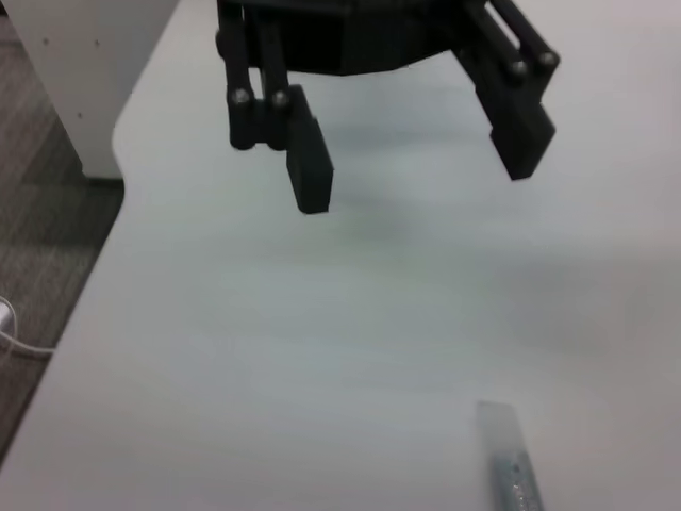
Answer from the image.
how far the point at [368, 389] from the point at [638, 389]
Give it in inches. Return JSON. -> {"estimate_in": 3.9}
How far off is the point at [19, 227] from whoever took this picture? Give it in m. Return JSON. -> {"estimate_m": 1.299}
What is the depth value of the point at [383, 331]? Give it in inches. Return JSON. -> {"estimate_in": 10.1}
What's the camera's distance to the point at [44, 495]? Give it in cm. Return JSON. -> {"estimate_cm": 21.8}
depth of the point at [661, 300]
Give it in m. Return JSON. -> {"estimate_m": 0.263}
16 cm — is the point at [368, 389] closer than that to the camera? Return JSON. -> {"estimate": false}
